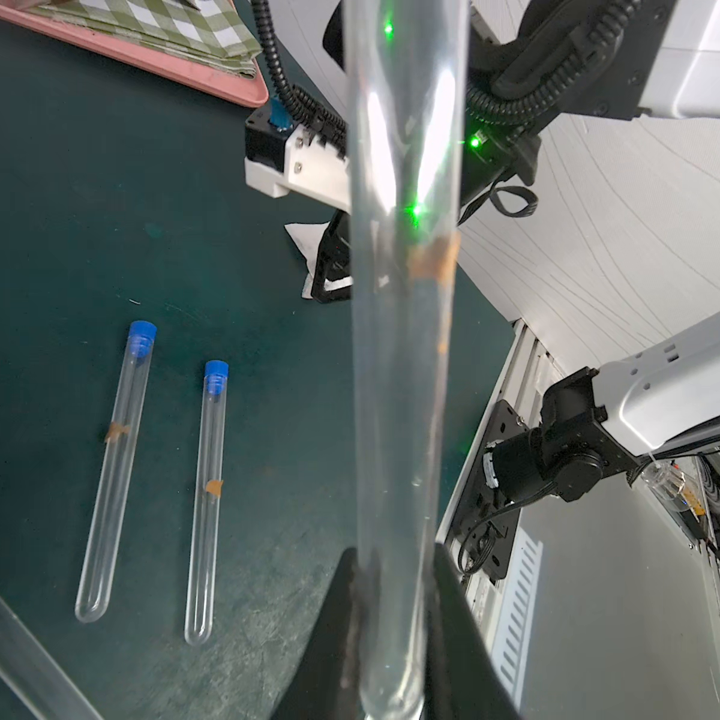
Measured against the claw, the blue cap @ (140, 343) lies left.
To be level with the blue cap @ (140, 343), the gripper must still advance 17.3 centimeters.
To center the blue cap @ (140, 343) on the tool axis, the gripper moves 16.1 centimeters left and 2.8 centimeters down.
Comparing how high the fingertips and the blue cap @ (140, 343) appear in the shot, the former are lower.
